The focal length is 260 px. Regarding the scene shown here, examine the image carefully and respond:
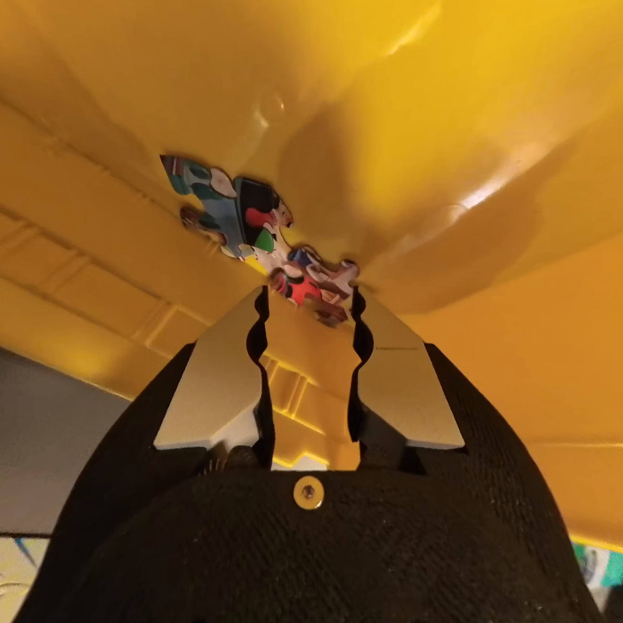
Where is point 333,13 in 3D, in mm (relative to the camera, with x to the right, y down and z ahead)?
(6, -89, 78)

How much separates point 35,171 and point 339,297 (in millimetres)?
168

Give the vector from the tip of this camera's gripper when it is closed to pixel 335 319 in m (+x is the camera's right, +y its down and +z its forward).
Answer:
(0.017, 0.019, 0.031)

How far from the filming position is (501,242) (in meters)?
0.121

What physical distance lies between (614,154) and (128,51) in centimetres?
17.6

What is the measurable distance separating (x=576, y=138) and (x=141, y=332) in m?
0.192

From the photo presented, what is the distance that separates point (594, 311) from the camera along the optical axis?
0.101m

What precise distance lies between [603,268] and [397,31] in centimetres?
11.4

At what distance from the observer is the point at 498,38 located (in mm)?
72

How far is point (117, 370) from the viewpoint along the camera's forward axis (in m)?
0.124

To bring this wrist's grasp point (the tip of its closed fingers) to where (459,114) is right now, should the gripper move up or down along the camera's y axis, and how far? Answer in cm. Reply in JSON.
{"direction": "up", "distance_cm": 5.3}

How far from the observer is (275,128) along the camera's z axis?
0.350 ft

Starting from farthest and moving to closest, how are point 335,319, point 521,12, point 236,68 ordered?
point 335,319
point 236,68
point 521,12

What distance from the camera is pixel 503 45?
0.073 metres

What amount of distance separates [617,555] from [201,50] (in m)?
0.515

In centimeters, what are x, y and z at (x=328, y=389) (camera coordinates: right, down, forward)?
(1.2, 5.2, 17.6)

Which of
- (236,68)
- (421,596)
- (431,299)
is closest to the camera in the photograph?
(421,596)

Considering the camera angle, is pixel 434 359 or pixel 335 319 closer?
pixel 434 359

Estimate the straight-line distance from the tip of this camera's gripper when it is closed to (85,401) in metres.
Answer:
0.164

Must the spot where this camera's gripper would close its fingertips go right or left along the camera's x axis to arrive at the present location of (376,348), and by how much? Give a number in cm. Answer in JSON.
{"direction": "right", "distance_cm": 2.3}

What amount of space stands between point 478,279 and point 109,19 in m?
0.188

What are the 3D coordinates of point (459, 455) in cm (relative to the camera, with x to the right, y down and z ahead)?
(3.4, 3.3, 6.0)

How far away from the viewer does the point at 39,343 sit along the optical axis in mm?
115

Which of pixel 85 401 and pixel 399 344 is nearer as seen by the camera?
pixel 399 344

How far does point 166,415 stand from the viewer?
0.069 meters

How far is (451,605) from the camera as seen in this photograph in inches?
1.49

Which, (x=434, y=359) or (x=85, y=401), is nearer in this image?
(x=434, y=359)
